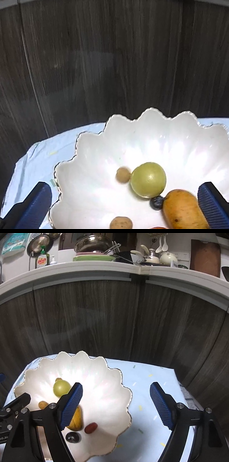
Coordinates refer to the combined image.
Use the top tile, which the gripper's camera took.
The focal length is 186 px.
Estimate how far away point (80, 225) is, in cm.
18.7
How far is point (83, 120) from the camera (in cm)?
44.1
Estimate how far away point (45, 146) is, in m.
0.325
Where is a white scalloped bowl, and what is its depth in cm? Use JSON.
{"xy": [93, 138], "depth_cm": 26.1}
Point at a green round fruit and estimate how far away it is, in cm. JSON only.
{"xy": [148, 179], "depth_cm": 22.4}
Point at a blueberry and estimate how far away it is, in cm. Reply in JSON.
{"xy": [157, 202], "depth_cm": 22.9}
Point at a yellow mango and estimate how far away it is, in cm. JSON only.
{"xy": [186, 214], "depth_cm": 19.1}
